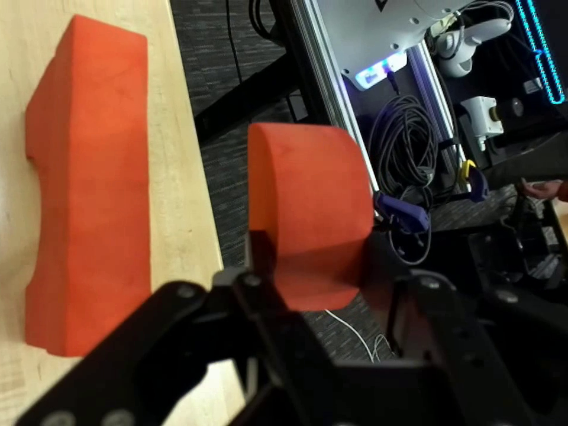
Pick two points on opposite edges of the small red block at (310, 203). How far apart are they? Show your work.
Physical size ≈ 7.5 cm
Edges: (310, 125), (312, 311)
Apparent size = √((312 − 310)² + (311 − 125)²) = 186 px
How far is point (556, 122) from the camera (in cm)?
93.8
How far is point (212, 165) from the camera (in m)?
1.67
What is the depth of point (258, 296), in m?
0.12
